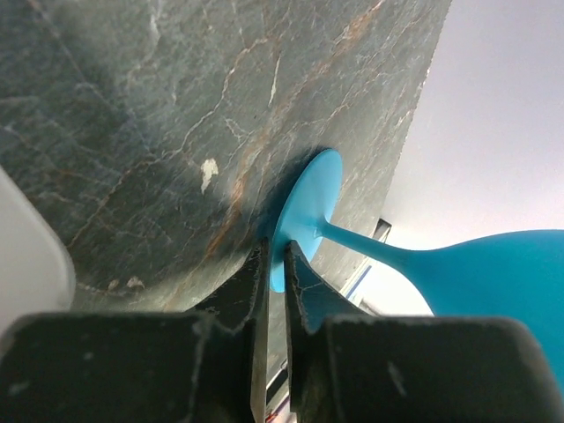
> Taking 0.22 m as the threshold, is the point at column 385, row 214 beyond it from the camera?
yes
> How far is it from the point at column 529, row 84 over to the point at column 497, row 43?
~0.035 m
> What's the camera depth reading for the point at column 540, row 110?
It's about 0.237 m away.
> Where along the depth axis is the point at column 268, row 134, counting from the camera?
The camera is 0.115 m from the point at column 268, row 134.
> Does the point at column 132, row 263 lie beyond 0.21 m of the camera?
no
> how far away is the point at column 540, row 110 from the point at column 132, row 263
Looks like 0.277 m.
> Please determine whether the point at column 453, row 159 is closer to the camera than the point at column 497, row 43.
no
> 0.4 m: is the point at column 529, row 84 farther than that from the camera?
no
